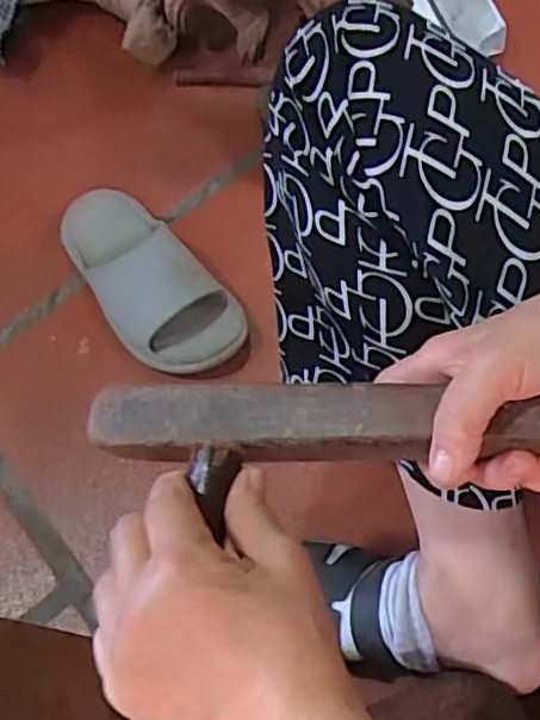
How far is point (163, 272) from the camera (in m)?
0.656
